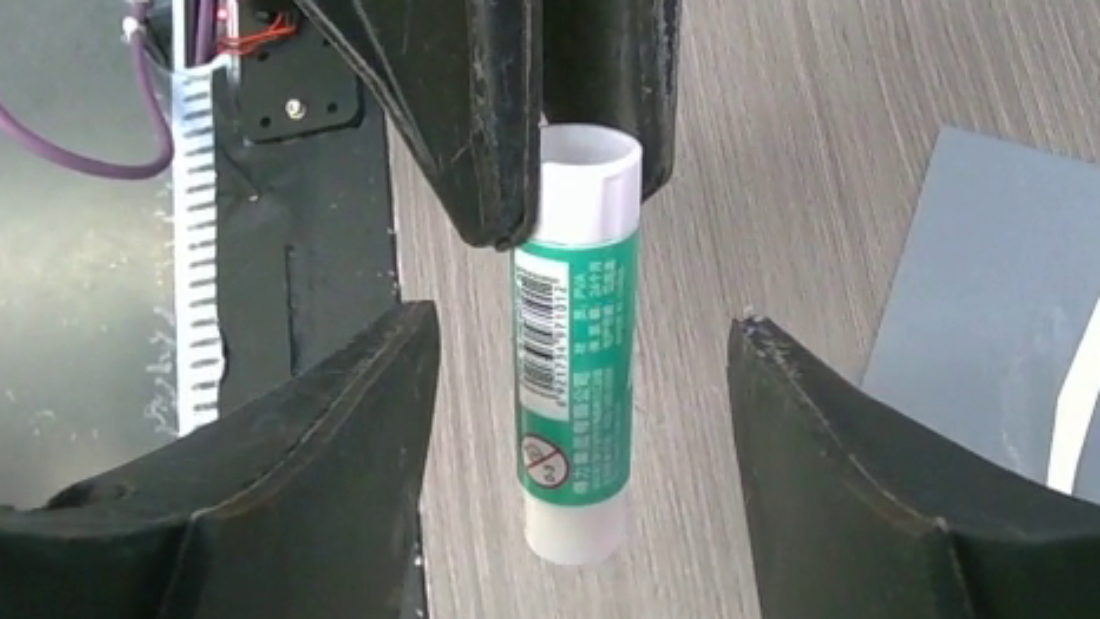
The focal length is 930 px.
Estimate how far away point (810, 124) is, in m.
0.460
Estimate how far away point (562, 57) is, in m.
0.131
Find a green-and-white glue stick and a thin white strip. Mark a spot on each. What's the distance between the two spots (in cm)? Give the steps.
Green-and-white glue stick: pixel (579, 367), depth ≈ 13.9 cm
Thin white strip: pixel (1091, 350), depth ≈ 41.1 cm
Offset across the image ≈ 22.7 cm
Depth offset = 41.1 - 13.9 = 27.2 cm
Total distance = √(offset across the image² + depth offset²) = √(22.7² + 27.2²) = 35.4 cm
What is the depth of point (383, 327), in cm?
13.6
